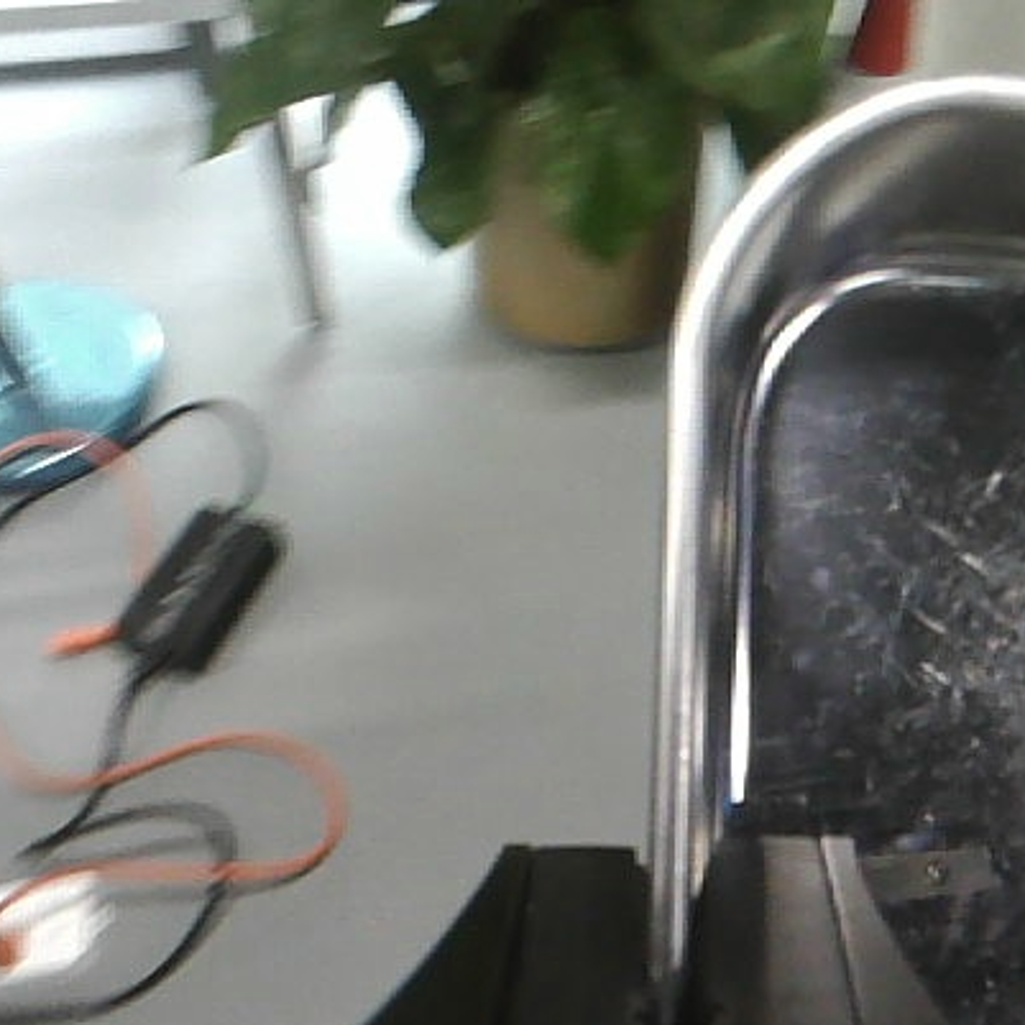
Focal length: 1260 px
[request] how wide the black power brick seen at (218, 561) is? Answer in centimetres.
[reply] 9.9 cm.
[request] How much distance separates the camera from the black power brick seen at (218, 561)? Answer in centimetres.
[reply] 131.0 cm.
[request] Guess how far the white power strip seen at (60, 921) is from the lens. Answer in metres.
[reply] 1.132 m.
